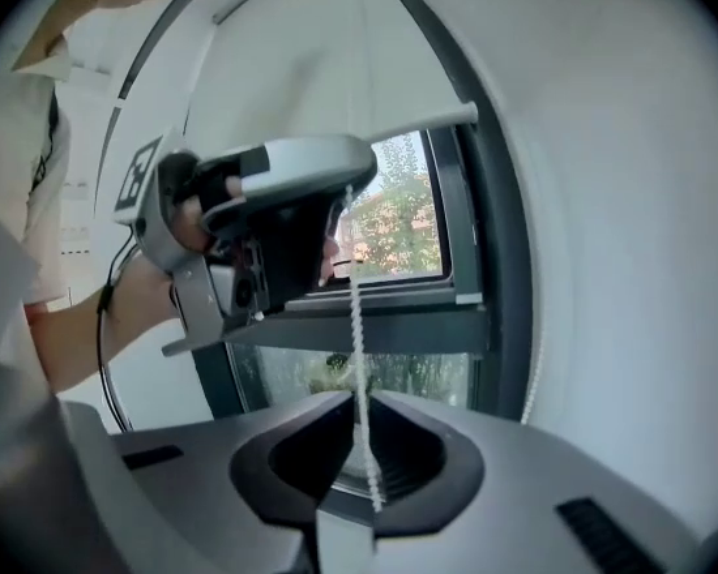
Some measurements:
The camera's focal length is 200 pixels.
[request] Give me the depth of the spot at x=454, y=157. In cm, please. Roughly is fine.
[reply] 21cm
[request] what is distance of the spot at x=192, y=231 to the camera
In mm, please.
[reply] 97mm
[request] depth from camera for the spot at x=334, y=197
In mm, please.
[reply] 119mm
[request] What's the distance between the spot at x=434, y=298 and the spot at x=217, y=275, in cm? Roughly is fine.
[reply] 23cm
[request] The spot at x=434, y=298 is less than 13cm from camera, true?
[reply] no
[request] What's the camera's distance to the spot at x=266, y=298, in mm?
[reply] 151mm
